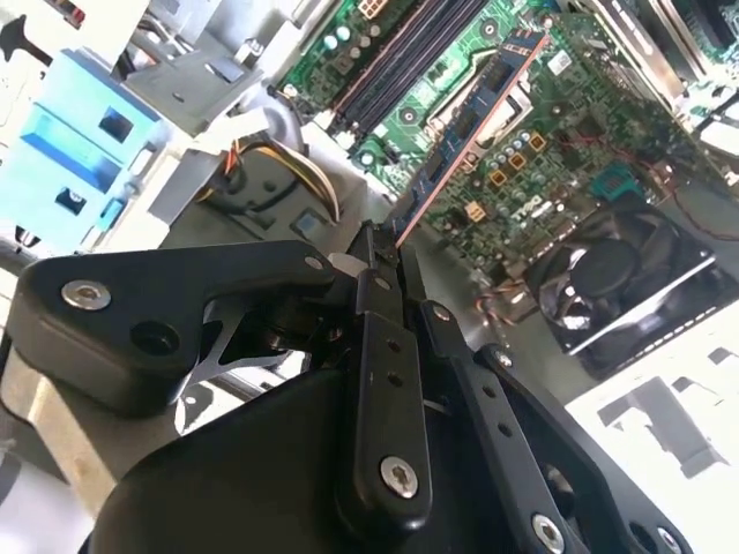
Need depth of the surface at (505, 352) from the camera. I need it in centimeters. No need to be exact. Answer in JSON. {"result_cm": 11}
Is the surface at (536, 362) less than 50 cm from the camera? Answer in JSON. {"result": true}
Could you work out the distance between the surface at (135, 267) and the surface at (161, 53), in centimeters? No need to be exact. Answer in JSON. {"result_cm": 19}
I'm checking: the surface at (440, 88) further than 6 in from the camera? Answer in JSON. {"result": true}
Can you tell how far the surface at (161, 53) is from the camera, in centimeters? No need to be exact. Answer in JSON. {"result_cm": 22}
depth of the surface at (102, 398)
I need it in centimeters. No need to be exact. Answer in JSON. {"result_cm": 7}
